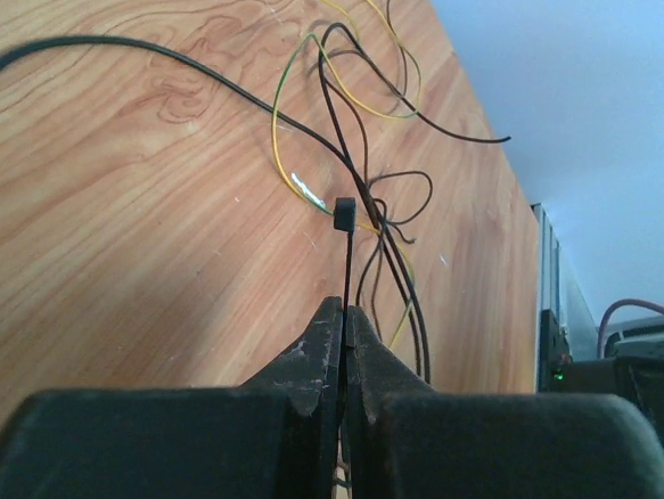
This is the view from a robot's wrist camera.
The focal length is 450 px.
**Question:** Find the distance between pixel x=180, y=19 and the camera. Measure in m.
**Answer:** The camera is 0.187 metres from pixel x=180, y=19.

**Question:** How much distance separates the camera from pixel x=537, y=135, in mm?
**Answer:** 594 millimetres from the camera.

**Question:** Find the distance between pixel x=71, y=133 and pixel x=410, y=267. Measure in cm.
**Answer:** About 20.1 centimetres, straight-line.

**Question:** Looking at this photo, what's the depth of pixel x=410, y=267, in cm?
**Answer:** About 28.4 centimetres from the camera.

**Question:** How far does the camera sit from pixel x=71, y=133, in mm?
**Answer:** That's 138 millimetres.

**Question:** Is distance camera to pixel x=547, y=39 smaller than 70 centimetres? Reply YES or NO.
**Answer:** YES

